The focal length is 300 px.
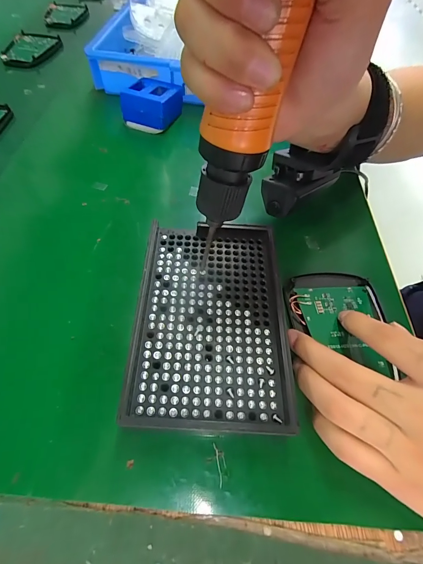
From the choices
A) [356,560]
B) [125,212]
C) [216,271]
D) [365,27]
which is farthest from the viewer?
[125,212]

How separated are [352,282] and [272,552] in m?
0.168

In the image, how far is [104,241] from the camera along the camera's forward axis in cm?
23.3

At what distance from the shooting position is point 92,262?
0.222 metres

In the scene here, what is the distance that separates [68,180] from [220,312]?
0.686ft

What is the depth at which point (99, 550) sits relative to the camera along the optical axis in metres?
0.140

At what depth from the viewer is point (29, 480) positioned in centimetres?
15.1

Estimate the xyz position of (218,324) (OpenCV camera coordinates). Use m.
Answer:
(0.004, 0.026, 0.188)

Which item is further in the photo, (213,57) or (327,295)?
(327,295)

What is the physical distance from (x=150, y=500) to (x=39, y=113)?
14.91 inches

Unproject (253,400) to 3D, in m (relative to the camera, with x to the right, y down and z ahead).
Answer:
(0.023, 0.064, 0.166)

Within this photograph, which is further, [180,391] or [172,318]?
[172,318]

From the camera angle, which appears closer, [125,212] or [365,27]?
[365,27]

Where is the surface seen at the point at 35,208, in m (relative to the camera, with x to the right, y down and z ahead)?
(-0.156, -0.066, 0.253)

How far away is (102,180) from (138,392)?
21.5 cm

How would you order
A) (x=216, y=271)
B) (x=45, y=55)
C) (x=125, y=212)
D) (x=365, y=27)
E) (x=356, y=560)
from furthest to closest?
(x=45, y=55) > (x=125, y=212) > (x=216, y=271) > (x=356, y=560) > (x=365, y=27)

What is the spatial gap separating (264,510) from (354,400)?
0.231 feet

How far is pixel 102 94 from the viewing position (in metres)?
0.346

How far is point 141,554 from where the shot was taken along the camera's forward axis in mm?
140

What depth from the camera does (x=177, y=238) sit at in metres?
0.221

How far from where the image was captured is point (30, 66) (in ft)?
1.240

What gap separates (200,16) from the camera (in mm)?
98

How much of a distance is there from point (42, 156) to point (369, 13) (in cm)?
29.5
